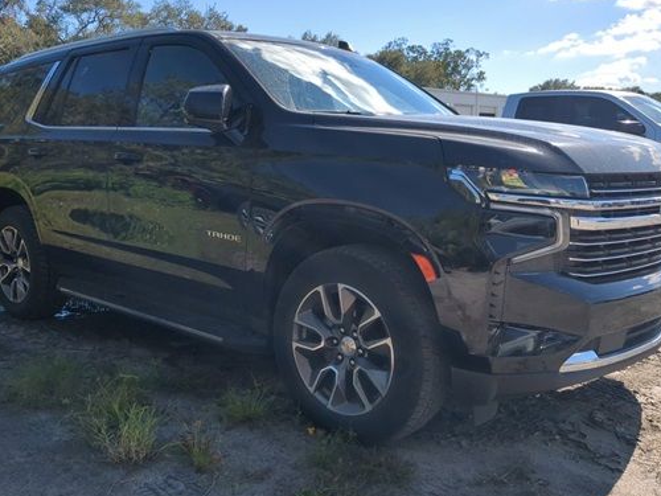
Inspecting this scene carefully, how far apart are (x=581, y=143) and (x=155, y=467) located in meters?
2.38

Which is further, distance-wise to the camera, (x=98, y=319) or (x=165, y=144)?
(x=98, y=319)

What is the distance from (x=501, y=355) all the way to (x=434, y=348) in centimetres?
30

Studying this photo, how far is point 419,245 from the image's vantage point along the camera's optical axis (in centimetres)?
302

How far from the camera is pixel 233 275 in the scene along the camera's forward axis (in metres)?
3.80

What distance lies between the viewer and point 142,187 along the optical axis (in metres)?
4.20

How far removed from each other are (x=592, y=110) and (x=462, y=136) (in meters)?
7.24

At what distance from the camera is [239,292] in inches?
150

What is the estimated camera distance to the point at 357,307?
328 cm

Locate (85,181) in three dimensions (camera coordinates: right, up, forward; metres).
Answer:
(-1.63, 0.44, 4.61)

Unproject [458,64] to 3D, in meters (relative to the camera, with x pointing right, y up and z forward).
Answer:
(13.84, 19.96, 75.82)

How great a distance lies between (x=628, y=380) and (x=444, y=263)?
78.5 inches

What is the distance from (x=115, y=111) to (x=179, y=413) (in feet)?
6.62

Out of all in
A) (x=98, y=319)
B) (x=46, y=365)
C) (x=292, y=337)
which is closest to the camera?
(x=292, y=337)

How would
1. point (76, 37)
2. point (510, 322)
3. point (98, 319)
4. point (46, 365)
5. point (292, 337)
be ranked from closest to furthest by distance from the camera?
point (510, 322)
point (292, 337)
point (46, 365)
point (98, 319)
point (76, 37)

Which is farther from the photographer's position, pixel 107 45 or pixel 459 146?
pixel 107 45

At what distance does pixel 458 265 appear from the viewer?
9.52 ft

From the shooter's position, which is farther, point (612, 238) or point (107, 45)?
point (107, 45)

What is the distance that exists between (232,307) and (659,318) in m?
2.16

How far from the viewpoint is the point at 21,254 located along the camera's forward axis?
5.40m

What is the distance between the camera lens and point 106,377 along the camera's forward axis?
4061 millimetres

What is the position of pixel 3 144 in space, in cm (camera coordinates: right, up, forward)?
(-255, 80, 539)

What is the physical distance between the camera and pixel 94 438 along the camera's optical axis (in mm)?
3312
